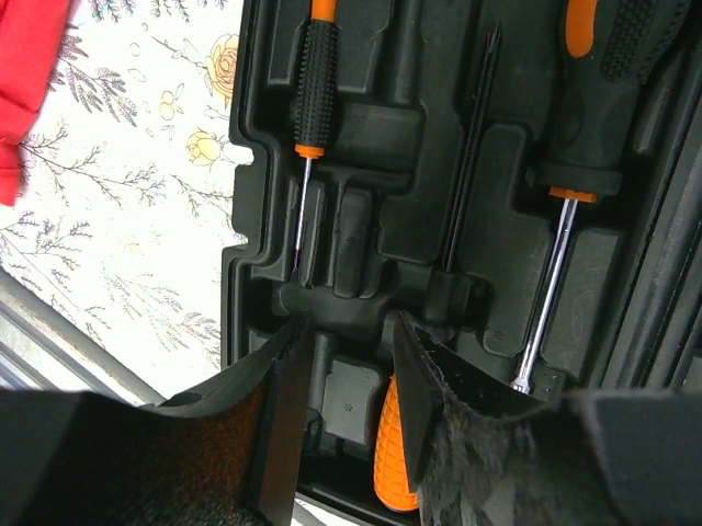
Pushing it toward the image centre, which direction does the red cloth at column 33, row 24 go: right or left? right
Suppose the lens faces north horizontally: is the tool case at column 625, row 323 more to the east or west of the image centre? east
